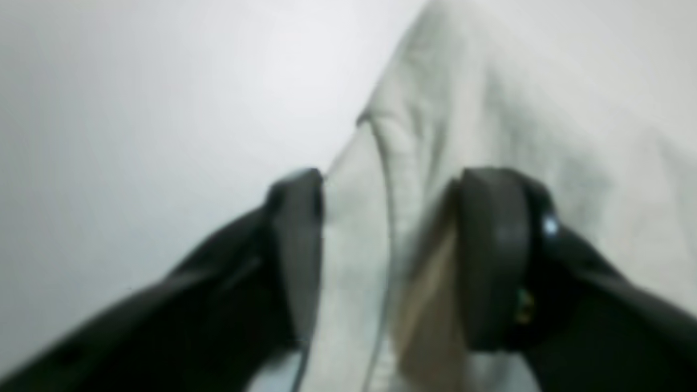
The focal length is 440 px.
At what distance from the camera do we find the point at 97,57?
110 mm

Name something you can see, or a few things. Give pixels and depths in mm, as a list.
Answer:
- t-shirt (597, 195): 129 mm

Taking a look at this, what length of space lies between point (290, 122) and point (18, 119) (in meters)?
0.059

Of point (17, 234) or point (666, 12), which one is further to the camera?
point (666, 12)

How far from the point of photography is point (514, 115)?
12.7 cm

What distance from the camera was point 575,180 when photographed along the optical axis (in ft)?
0.421

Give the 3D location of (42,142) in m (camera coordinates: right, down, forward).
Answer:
(-0.068, -0.012, 0.107)

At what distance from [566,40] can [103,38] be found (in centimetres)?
13.0

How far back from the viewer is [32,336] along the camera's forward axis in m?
0.103

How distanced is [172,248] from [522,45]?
11.5cm

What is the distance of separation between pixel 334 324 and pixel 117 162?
0.066 meters

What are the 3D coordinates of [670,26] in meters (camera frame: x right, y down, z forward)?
(0.113, -0.060, 0.145)

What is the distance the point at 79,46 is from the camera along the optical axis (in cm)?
11.0

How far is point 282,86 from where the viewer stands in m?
0.118

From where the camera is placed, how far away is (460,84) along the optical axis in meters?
0.124

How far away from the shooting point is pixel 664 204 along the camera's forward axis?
5.50 inches
